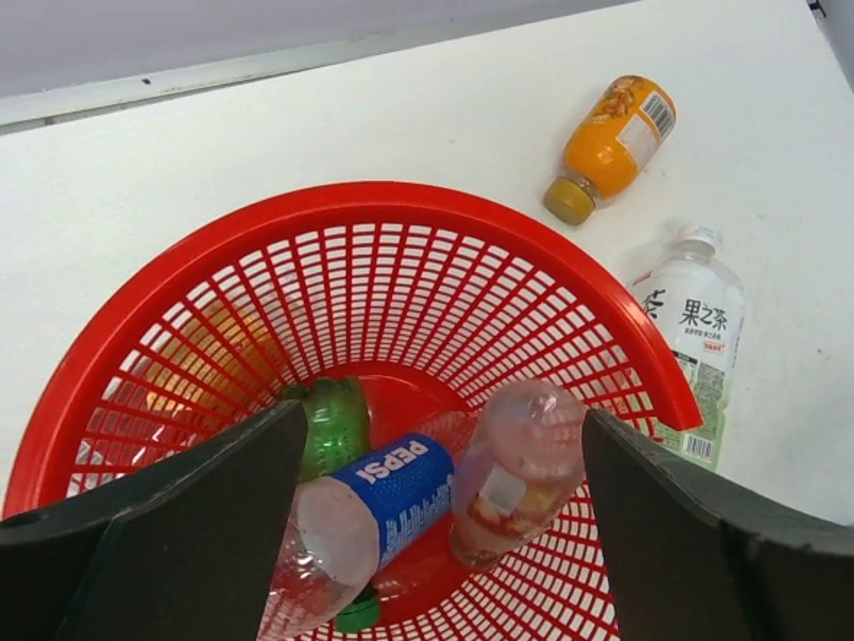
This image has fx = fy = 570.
Is more or less of the orange bottle @ (631, 119) found on the photo's left half than on its right half? less
To crop away whatever lies beyond the orange bottle @ (631, 119), on the side opposite the blue-capped Pepsi bottle @ (355, 517), which edge of the image would you trim, right or left? right
Suppose someone insists the blue-capped Pepsi bottle @ (355, 517) is not closer to the camera than the orange bottle @ (631, 119). Are they wrong or right? wrong
Would a camera move just long enough to touch the orange bottle @ (631, 119) be too short to touch the blue-capped Pepsi bottle @ (355, 517)? no
